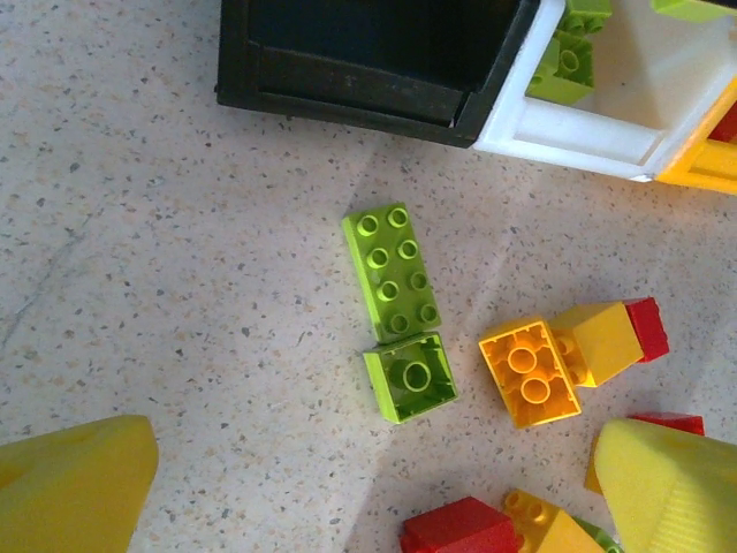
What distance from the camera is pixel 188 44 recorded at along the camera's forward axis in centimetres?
20.5

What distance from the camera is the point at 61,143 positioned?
0.596 ft

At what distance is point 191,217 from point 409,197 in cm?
10.7

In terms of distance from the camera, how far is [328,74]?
18.3cm

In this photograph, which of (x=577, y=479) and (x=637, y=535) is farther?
(x=577, y=479)

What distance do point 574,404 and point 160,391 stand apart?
184 millimetres

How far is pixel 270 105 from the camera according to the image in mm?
185

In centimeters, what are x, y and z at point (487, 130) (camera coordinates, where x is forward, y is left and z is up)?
(21.1, -5.6, 6.8)

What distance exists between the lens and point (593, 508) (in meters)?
0.25

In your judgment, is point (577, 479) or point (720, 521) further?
point (577, 479)

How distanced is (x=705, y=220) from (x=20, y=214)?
0.40 meters

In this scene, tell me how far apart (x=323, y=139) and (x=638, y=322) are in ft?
0.62

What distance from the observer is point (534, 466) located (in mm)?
237

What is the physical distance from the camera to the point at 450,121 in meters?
0.21

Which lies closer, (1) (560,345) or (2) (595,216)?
(1) (560,345)

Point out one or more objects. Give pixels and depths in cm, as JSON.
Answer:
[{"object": "small lime brick", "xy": [410, 376], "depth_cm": 20.4}, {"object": "long lime brick", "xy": [393, 272], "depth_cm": 21.2}]

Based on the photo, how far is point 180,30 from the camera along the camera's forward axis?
205 mm

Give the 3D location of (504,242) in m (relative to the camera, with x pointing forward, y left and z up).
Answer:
(0.251, -0.076, 0.019)
